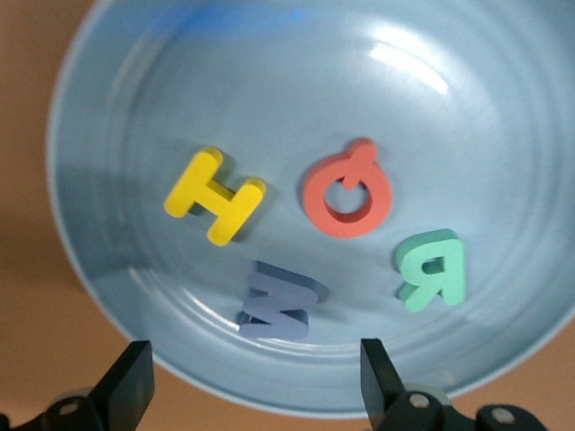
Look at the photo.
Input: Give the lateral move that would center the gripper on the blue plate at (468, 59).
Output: right: 3 inches
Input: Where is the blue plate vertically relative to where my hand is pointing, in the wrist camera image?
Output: up: 4 inches
